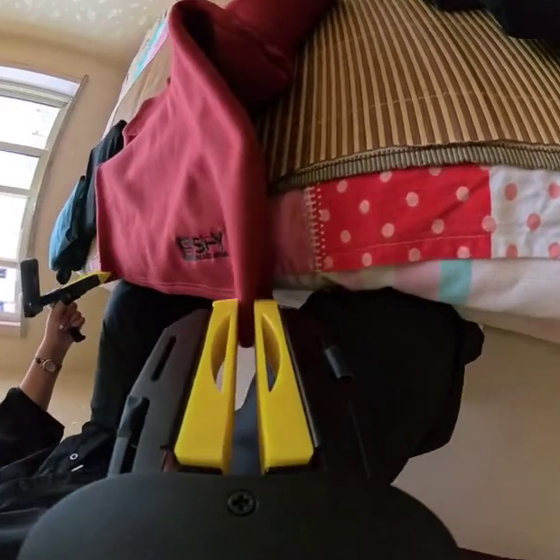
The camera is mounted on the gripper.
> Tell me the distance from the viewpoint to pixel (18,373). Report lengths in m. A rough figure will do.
1.04 metres
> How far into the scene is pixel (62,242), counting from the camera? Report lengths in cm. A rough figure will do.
70 centimetres
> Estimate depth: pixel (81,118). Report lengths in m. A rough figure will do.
1.31 metres
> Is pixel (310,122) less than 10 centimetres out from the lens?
no
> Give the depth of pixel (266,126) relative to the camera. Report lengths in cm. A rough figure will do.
22 centimetres
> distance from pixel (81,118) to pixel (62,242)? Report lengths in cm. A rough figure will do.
143 centimetres
